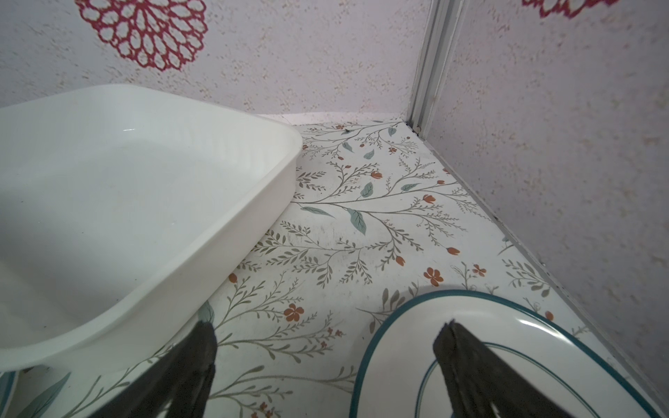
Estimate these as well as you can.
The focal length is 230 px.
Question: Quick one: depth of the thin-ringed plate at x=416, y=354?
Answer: 168 millimetres from the camera.

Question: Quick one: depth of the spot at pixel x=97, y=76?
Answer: 378 millimetres from the camera.

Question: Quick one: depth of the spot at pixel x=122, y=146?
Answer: 346 millimetres from the camera.

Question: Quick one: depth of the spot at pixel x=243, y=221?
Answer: 181 millimetres from the camera.

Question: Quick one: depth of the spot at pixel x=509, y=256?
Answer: 230 millimetres from the camera.

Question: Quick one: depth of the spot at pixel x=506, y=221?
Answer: 324 millimetres from the camera.

